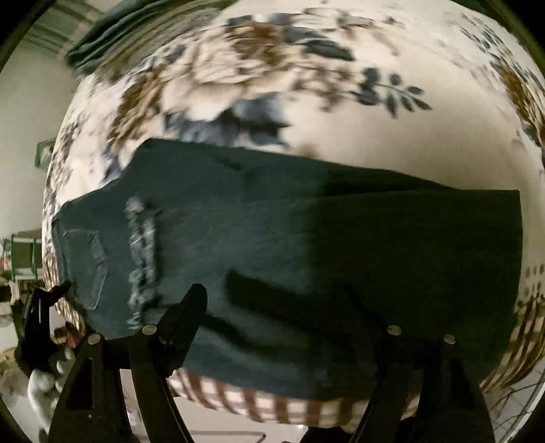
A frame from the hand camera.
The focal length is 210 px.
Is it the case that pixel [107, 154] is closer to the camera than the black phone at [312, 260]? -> I can't spot any black phone.
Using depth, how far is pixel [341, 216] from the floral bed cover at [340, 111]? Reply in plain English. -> The distance is about 3 inches.
